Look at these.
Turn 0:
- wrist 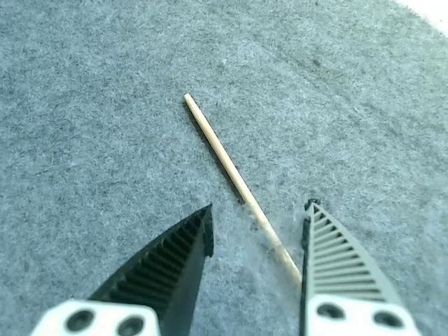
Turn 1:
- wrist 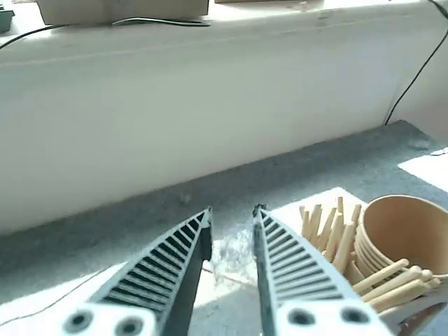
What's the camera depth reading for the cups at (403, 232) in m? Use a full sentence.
Measured from the camera, the cups at (403, 232) are 0.277 m away.
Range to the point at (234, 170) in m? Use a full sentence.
From the look of it, the point at (234, 170) is 0.588 m from the camera.
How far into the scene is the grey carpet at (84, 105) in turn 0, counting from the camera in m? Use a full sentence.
From the look of it, the grey carpet at (84, 105) in turn 0 is 0.200 m from the camera.
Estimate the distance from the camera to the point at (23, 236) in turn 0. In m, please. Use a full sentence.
In camera coordinates, the point at (23, 236) in turn 0 has a depth of 0.176 m.
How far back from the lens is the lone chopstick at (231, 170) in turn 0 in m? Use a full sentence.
Seen from the camera, the lone chopstick at (231, 170) in turn 0 lies at a depth of 0.183 m.
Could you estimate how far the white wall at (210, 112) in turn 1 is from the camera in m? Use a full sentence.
In camera coordinates, the white wall at (210, 112) in turn 1 has a depth of 0.496 m.
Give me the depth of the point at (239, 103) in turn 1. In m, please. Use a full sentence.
The image puts the point at (239, 103) in turn 1 at a depth of 0.506 m.
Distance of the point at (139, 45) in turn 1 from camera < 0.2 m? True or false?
False.
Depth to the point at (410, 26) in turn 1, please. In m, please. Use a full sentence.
The estimated depth of the point at (410, 26) in turn 1 from the camera is 0.553 m.
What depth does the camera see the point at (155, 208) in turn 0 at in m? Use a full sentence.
Relative to the camera, the point at (155, 208) in turn 0 sits at a depth of 0.181 m.
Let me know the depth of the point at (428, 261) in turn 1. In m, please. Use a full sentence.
The range from the camera to the point at (428, 261) in turn 1 is 0.265 m.
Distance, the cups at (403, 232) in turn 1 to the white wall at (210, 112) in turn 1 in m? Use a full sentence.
The distance from the cups at (403, 232) in turn 1 to the white wall at (210, 112) in turn 1 is 0.315 m.
